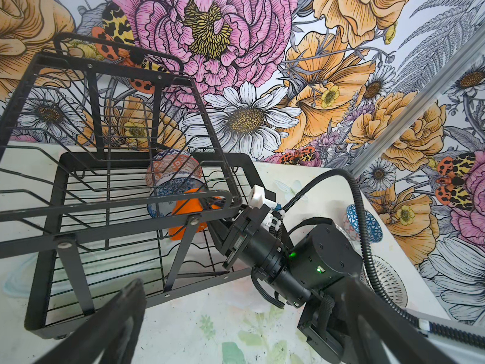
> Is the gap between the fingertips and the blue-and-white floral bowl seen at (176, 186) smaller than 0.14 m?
Nope
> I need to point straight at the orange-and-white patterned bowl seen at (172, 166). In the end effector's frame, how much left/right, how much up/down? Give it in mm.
Left: 146 mm, down: 77 mm
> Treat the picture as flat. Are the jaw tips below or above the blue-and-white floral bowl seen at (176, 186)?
Below
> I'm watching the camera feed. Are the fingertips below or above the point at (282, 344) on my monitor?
Above
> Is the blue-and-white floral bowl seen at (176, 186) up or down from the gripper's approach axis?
Down
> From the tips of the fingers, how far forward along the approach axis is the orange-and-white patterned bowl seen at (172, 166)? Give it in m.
0.304 m
